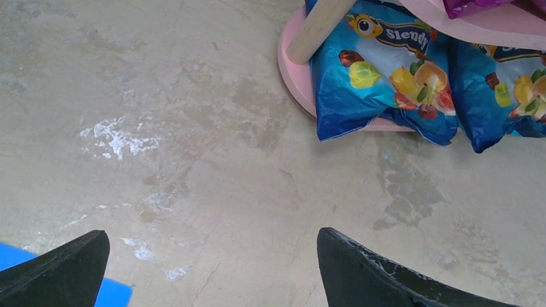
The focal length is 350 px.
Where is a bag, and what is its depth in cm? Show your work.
Pixel: (378, 61)
Edge pixels: (311, 67), (447, 73)
Apparent span = sqrt((447 - 311)**2 + (73 - 67)**2) = 136 px
True span ~ 15.6 cm
Distance = focal length * true span / apparent span = 350 * 15.6 / 136 = 40.1 cm
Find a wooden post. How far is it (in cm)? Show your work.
Pixel: (314, 26)
Edge pixels: (313, 8), (335, 25)
Apparent span = sqrt((335 - 313)**2 + (25 - 8)**2) = 28 px
True span ~ 2.8 cm
Distance = focal length * true span / apparent span = 350 * 2.8 / 28 = 35.0 cm
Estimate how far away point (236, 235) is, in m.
0.361
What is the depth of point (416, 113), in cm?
37.7
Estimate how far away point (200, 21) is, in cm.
42.1
